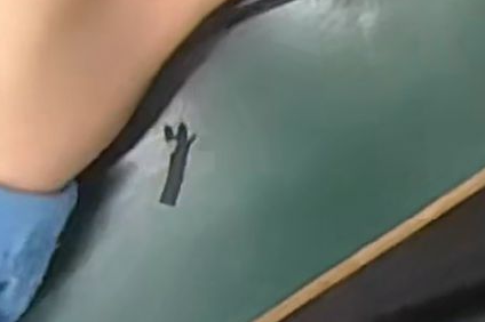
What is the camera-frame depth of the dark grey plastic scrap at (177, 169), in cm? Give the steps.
Opposite edges: (180, 122), (174, 206)
Real size across the line of sight ≈ 2.1 cm
Apparent size = √((180 - 174)² + (206 - 122)²) = 84 px
Focal length ≈ 860 px
Depth = focal length · real size / apparent size = 860 · 2.1 / 84 = 21.5 cm
